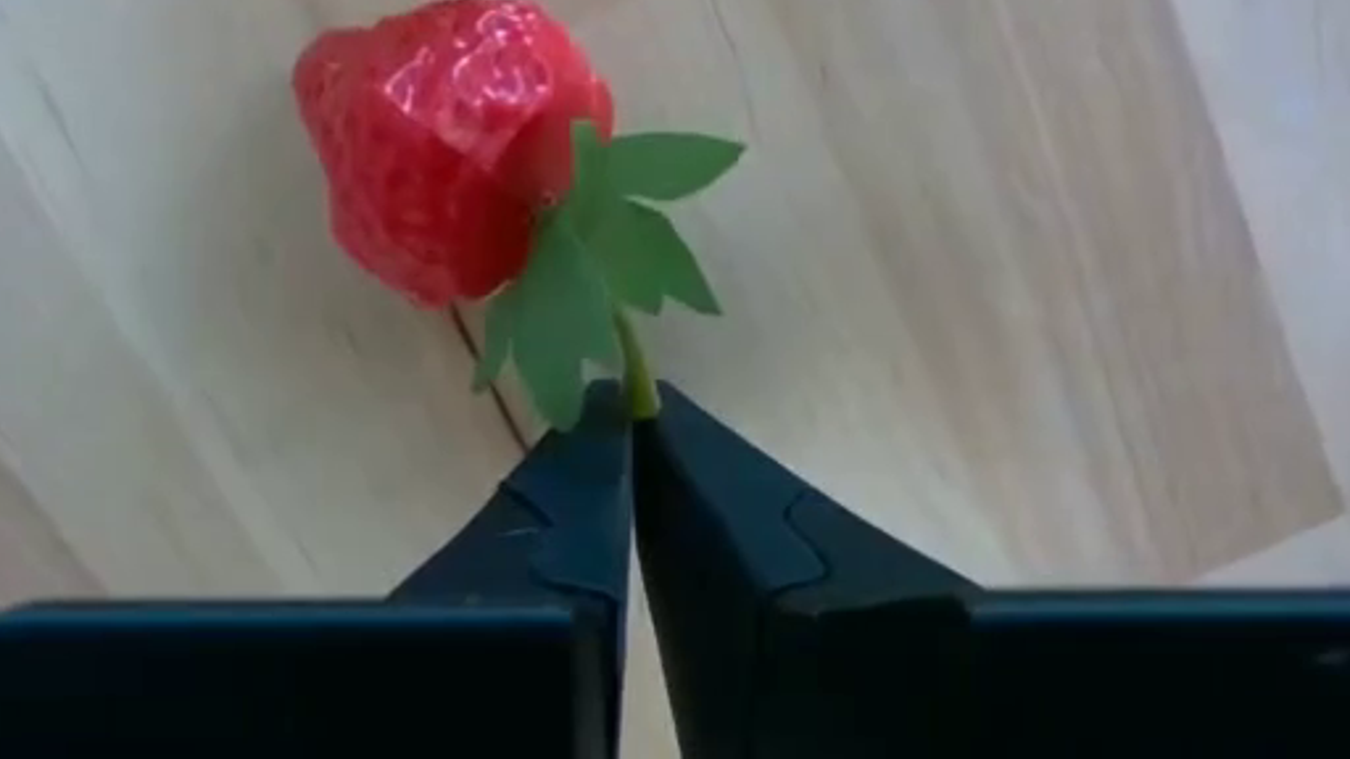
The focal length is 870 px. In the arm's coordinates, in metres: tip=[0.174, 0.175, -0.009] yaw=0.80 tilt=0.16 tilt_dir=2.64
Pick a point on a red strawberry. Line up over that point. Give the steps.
Red strawberry: at (444, 96)
Going straight down, the gripper lands at: (645, 421)
Offset right in the image ≈ -0.021 m
Offset up in the image ≈ 0.041 m
Image right, in the arm's axes = (cos(yaw), sin(yaw)) = (cos(0.80), sin(0.80)) = (0.697, 0.717)
Image up, in the arm's axes = (-sin(yaw), cos(yaw)) = (-0.717, 0.697)
Move = offset right * image right + offset up * image up = -0.021 * (0.697, 0.717) + 0.041 * (-0.717, 0.697) = (-0.044, 0.014) m
Target = tip + move = (0.174, 0.175) + (-0.044, 0.014) = (0.130, 0.189) m
Length of the move = sqrt((-0.044)^2 + 0.014^2) = 0.046 m
Lined up before moving (within 0.02 m)? 0.046 >= 0.02, so no
